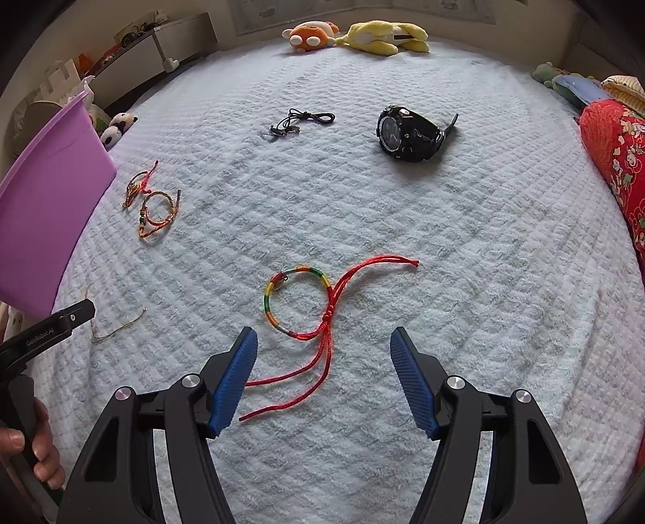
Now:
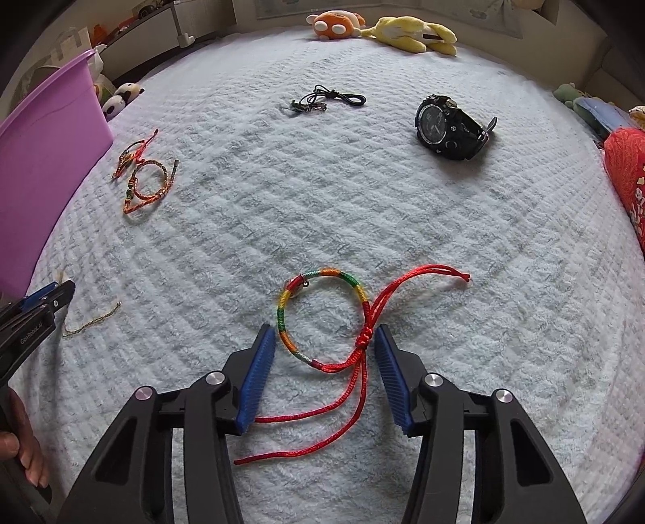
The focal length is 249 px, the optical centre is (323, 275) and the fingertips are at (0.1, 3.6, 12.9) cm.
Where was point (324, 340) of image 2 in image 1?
[301, 319]
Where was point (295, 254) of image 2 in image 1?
[277, 258]
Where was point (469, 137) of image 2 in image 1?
[424, 141]
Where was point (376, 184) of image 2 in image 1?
[339, 195]
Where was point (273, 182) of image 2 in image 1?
[258, 203]
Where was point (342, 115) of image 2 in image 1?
[314, 134]
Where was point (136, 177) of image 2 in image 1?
[146, 206]
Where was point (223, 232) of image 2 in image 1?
[223, 247]
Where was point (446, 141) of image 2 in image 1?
[403, 148]
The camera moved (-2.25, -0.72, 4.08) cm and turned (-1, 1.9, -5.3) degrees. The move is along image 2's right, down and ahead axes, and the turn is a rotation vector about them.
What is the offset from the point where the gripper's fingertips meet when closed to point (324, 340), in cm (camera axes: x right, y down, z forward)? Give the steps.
In image 1: (301, 319)
Lens distortion: small
Without the rotation = (301, 319) rotated by (1, -1.9, 5.3) degrees = (289, 312)
Disparity in x = 289 - 324 = -35 px
Pixels from centre = 289 - 323 = -34 px
Depth = (focal length · move right - pixels from centre · move ahead) / disparity = (249 · (-2.25) - (-34) · 4.08) / (-35) = (-560.25 - (-138.72)) / (-35) = -421.53 / (-35) = 12.0 cm
Right of the camera = (x - centre x) · depth / focal length = (324 - 323) · 12.0 / 249 = 0.0 cm
Down from the camera = (y - centre y) · depth / focal length = (340 - 275) · 12.0 / 249 = 3.1 cm
From the fingertips = (right, down, depth) - fingertips = (0.0, 3.1, 12.0) - (0.1, 3.6, 12.9) = (-0.1, -0.5, -0.9) cm
If I closed now, would that point be between the fingertips? yes
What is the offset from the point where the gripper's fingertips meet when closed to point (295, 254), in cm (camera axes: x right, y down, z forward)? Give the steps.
In image 1: (277, 258)
Lens distortion: small
Without the rotation = (277, 258) rotated by (1, -1.9, 5.3) degrees = (270, 249)
Disparity in x = 270 - 295 = -25 px
Pixels from centre = 270 - 323 = -53 px
Depth = (focal length · move right - pixels from centre · move ahead) / disparity = (249 · (-2.25) - (-53) · 4.08) / (-25) = (-560.25 - (-216.24)) / (-25) = -344.01 / (-25) = 13.8 cm
Right of the camera = (x - centre x) · depth / focal length = (295 - 323) · 13.8 / 249 = -1.6 cm
Down from the camera = (y - centre y) · depth / focal length = (254 - 275) · 13.8 / 249 = -1.2 cm
From the fingertips = (right, down, depth) - fingertips = (-1.6, -1.2, 13.8) - (0.1, 3.6, 12.9) = (-1.7, -4.8, 0.9) cm
If I closed now, would that point be between the fingertips? no
